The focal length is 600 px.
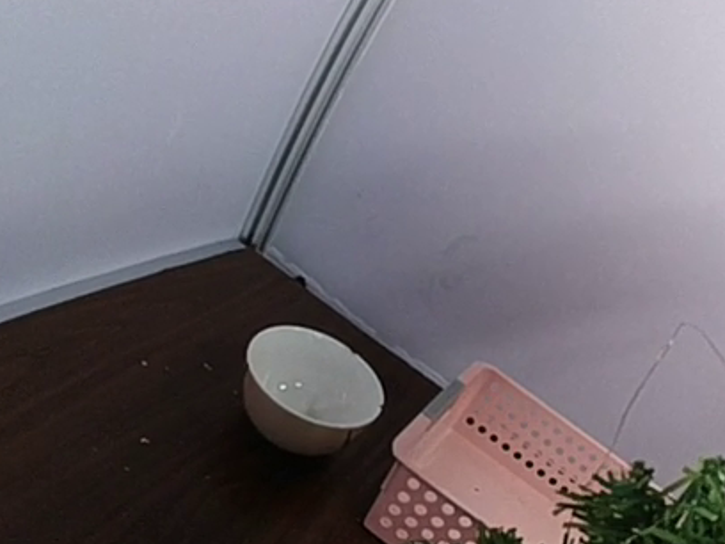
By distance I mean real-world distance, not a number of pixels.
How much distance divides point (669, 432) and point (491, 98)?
0.434 metres

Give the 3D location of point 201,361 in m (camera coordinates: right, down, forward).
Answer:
(-0.144, 0.077, 0.516)

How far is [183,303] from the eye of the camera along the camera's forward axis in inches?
22.89

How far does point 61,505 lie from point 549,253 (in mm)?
531

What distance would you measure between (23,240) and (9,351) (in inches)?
3.95

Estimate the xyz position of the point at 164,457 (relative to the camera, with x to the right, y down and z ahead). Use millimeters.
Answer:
(-147, 130, 405)

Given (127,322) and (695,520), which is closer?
(695,520)

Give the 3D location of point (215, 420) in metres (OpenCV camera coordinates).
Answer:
(-0.120, 0.116, 0.463)

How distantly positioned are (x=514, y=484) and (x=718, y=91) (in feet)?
1.505

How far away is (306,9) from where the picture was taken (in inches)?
24.03

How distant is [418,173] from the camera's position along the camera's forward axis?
68.9 centimetres

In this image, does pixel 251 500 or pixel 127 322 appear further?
pixel 127 322

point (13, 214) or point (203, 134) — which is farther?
point (203, 134)

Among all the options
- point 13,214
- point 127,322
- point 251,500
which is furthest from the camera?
point 127,322

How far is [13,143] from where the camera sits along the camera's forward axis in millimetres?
405

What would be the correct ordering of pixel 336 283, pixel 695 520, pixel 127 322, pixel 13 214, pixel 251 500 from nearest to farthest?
pixel 695 520 → pixel 251 500 → pixel 13 214 → pixel 127 322 → pixel 336 283

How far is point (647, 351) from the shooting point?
0.604 meters

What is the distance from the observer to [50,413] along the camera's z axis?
1.278ft

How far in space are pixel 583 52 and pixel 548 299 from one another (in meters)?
0.278

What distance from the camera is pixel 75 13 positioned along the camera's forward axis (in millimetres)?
387

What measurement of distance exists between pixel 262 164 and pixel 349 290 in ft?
0.631

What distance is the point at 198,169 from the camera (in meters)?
0.629

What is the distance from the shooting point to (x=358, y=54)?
0.694 meters
